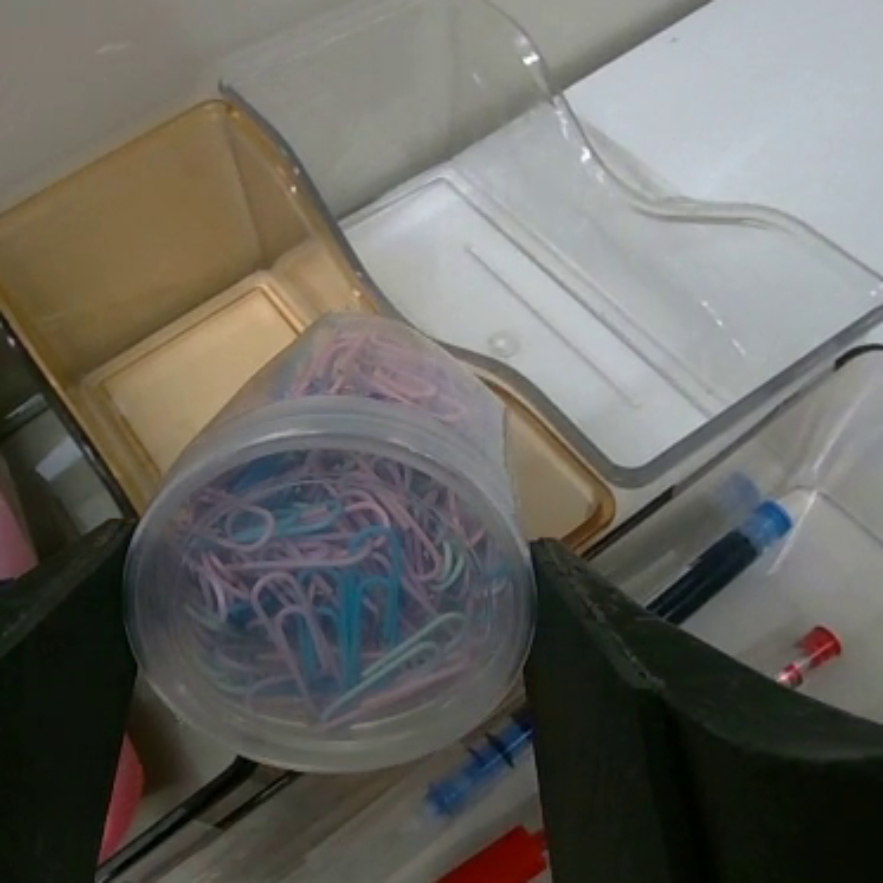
the tan box near x=145, y=275 left-right offset from the jaws (mm)	left 62
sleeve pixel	Sleeve not found
the blue pen near x=725, y=548 range from camera (mm)	227
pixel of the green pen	Not in the image
